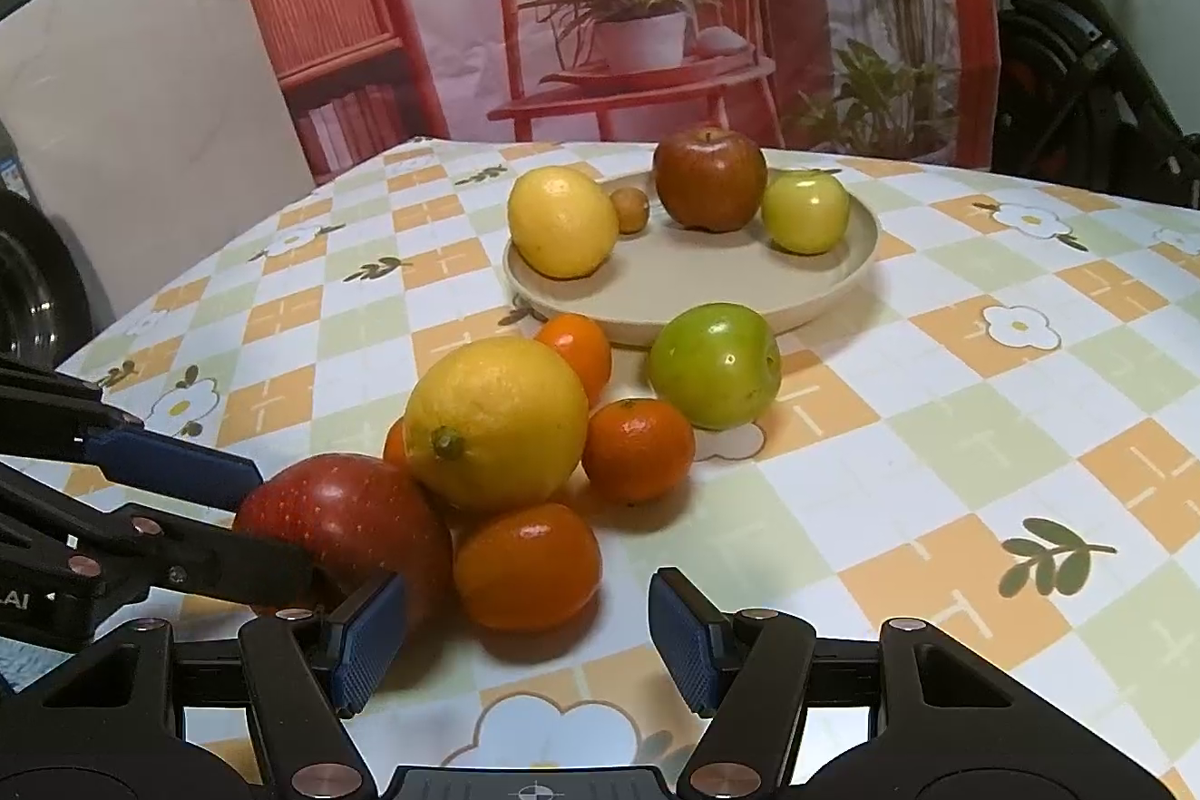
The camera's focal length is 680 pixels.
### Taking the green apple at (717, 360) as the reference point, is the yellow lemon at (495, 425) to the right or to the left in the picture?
Left.

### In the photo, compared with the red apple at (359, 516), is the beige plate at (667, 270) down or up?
Up.

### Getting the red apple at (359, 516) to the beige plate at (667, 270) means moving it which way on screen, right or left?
Right.

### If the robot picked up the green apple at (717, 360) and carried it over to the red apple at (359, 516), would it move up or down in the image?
Down.

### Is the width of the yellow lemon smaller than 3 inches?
Yes.

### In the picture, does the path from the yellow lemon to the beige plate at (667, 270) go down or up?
Up.

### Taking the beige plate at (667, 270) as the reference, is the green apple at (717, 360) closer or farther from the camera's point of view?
Closer.

